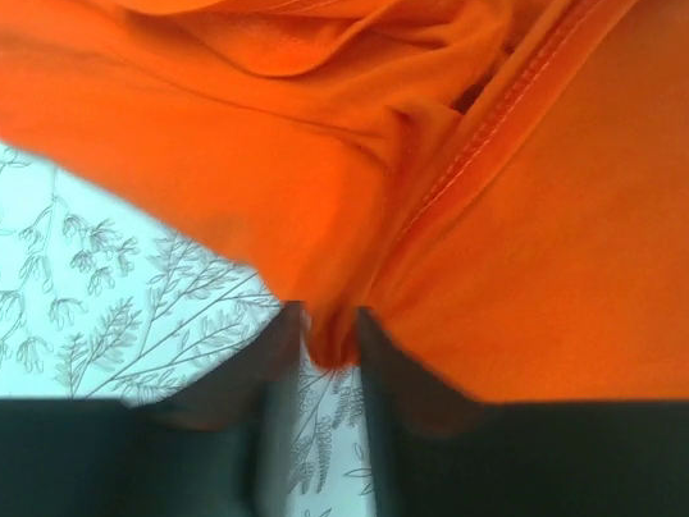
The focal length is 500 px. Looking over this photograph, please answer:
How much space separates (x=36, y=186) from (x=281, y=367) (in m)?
0.18

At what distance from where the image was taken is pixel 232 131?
0.19m

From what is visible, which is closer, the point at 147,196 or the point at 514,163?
the point at 514,163

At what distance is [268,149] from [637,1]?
5.18 inches

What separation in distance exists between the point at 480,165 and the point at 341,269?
0.188 ft

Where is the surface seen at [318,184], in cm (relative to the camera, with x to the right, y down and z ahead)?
(-0.9, -2.6, 18.0)

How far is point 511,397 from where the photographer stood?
0.17 metres

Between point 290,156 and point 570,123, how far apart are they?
9.6 cm

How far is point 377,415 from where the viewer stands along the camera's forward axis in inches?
2.74

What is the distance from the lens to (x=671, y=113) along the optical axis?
0.542 feet

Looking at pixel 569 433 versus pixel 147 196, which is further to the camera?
pixel 147 196

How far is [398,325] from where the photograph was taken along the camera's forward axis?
175 millimetres

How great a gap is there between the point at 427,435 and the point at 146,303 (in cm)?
18.5

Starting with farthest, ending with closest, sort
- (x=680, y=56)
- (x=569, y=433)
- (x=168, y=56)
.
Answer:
(x=168, y=56) → (x=680, y=56) → (x=569, y=433)

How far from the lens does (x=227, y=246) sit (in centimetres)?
19.1

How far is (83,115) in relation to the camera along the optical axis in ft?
0.65

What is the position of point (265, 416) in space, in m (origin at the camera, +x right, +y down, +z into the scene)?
(-0.011, 0.021, 0.068)

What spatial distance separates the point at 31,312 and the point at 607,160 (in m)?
0.23

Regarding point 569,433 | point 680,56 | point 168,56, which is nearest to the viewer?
point 569,433

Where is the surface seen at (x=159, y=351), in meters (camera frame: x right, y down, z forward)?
(-0.076, 0.038, 0.204)

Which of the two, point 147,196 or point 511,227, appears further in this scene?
point 147,196

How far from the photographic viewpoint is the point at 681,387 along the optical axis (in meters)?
0.16

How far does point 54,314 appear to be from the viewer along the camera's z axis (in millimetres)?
210
